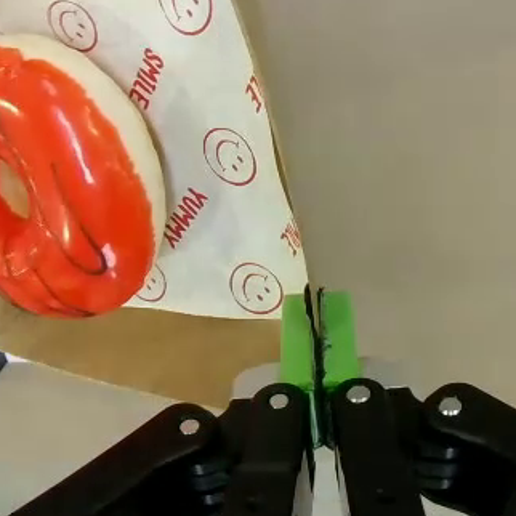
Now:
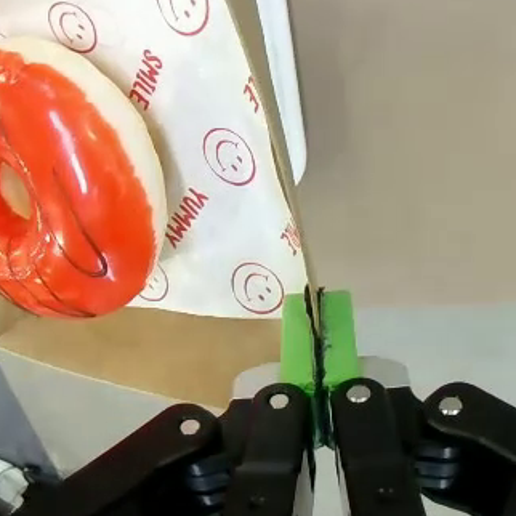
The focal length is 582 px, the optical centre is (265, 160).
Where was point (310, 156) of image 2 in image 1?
hidden
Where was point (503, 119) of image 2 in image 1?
[506, 194]
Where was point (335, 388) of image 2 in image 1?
on the gripper
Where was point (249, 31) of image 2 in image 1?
moved
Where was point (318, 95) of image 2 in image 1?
hidden
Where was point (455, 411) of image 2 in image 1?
on the gripper
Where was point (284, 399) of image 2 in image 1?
on the gripper
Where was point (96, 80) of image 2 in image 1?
moved
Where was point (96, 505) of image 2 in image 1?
on the gripper
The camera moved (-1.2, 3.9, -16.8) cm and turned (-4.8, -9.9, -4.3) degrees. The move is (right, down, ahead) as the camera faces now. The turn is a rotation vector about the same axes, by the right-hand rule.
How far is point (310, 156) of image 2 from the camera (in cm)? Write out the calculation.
Match in image 1: hidden, so can't triangulate
Depth ≈ 48.1 cm
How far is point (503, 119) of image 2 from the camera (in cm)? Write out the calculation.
Match in image 1: (506, 194)
Lens distortion: too large to triangulate
Depth ≈ 44.1 cm
